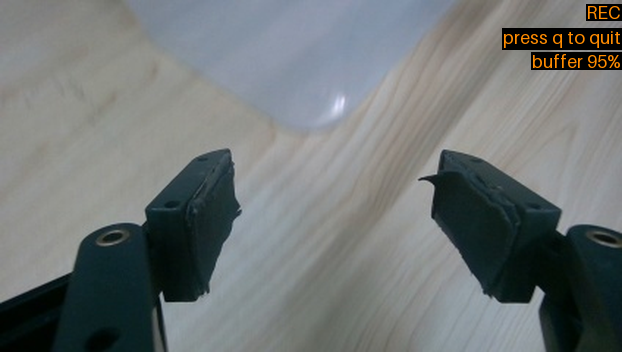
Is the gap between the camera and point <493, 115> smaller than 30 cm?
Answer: yes
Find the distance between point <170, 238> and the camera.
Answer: 7.2 cm.
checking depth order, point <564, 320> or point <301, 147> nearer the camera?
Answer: Point <564, 320>.
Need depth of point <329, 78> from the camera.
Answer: About 19.9 cm.
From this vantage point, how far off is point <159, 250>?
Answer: 7.3 cm.
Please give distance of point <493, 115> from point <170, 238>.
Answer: Straight line: 17.8 cm.
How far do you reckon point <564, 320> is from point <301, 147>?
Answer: They're about 13.3 cm apart.
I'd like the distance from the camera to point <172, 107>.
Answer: 19.6 cm, roughly.
